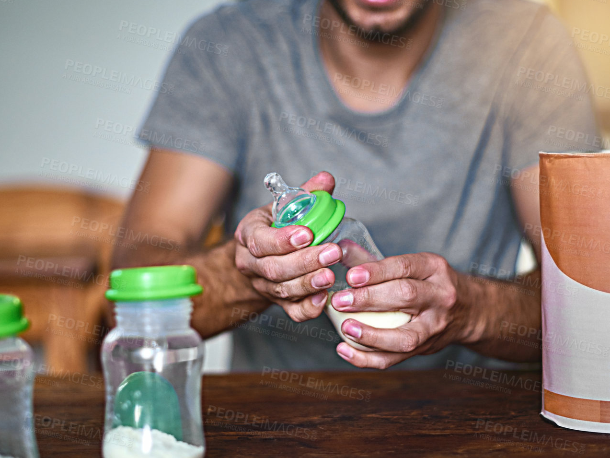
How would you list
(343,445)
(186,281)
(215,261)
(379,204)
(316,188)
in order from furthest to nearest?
(379,204), (215,261), (316,188), (343,445), (186,281)

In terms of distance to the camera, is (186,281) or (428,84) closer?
(186,281)

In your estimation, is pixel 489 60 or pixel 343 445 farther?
pixel 489 60

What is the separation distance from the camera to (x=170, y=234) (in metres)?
1.38

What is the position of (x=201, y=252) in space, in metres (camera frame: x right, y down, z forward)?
(-0.18, 0.04, 1.20)

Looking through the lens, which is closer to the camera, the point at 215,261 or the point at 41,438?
the point at 41,438

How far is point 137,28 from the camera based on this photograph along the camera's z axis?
2820mm

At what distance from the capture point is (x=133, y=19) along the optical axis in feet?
9.27

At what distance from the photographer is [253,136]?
57.6 inches

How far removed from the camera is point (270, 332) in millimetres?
1471

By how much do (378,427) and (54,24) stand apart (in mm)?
2561

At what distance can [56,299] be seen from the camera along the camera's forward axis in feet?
7.62

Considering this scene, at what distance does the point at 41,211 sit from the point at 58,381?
6.60 feet

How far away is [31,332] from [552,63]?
5.95 ft

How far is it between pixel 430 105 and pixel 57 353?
1550mm

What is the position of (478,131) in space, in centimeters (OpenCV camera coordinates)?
(35, -20, 143)

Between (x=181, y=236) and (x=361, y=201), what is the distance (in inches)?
14.3

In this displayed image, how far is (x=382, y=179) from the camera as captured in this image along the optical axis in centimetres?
141

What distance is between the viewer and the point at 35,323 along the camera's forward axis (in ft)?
7.55

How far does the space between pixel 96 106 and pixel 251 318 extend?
174 cm

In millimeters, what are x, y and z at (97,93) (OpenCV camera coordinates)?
(-837, -548, 2864)

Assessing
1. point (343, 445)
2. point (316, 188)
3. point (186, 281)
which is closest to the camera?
point (186, 281)

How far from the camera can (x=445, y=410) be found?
2.75 feet
